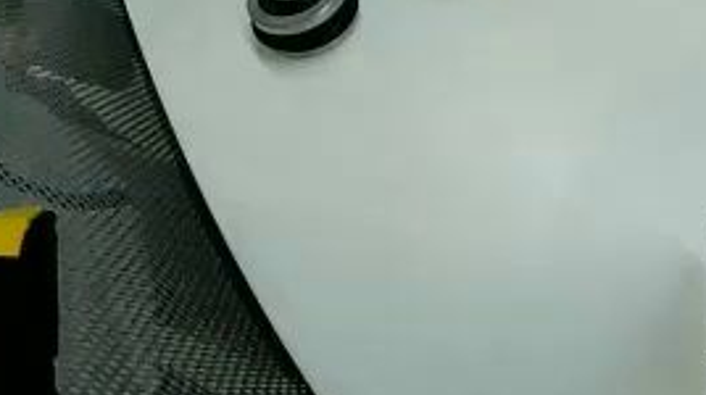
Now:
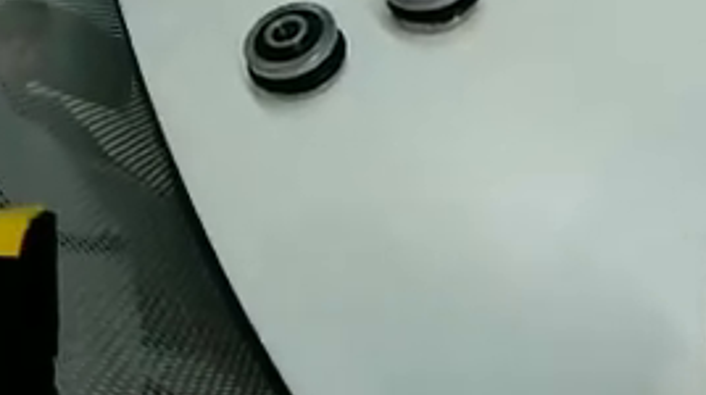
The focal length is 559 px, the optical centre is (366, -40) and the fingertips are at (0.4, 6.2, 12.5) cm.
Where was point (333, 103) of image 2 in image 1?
[343, 60]
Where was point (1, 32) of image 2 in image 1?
out of view
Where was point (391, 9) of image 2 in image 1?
out of view
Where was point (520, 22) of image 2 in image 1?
out of view
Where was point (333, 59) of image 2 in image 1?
[344, 11]
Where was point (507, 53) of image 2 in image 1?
out of view
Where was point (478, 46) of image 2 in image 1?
out of view
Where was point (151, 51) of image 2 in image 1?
[147, 24]
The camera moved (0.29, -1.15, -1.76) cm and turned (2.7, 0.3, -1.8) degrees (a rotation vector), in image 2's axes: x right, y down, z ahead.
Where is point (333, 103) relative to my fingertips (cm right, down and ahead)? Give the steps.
In image 1: (343, 60)
Lens distortion: too large to triangulate
Estimated depth ≈ 22.4 cm
Right of the camera ≈ -1.4 cm
Down from the camera ≈ 5.9 cm
From the fingertips = (right, down, depth) − fingertips = (-1.4, 5.9, 22.4) − (0.4, 6.2, 12.5) = (-1.8, -0.3, 9.9) cm
Between the fingers? no
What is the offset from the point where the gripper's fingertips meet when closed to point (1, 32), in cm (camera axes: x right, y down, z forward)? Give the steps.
In image 1: out of view, so can't triangulate
Estimated depth ≈ 23.0 cm
Right of the camera ≈ -17.9 cm
Down from the camera ≈ 3.6 cm
From the fingertips = (right, down, depth) − fingertips = (-17.9, 3.6, 23.0) − (0.4, 6.2, 12.5) = (-18.3, -2.6, 10.5) cm
Between the fingers? no
